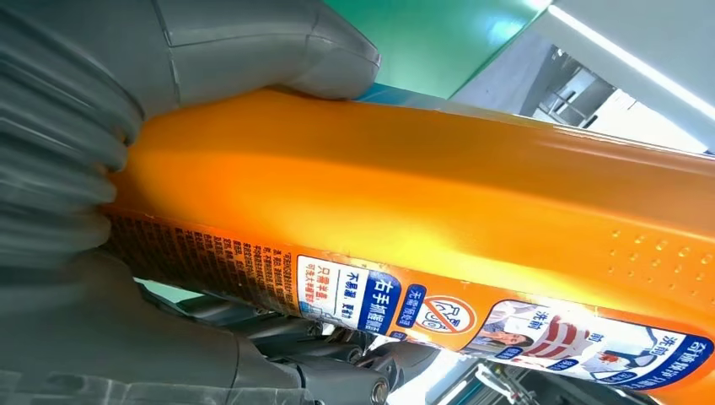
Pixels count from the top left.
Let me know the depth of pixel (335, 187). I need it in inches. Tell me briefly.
Roughly 3.5 inches.
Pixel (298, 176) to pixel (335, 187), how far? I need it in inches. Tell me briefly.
Looks like 0.4 inches.
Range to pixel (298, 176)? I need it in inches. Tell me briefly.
Roughly 3.5 inches.
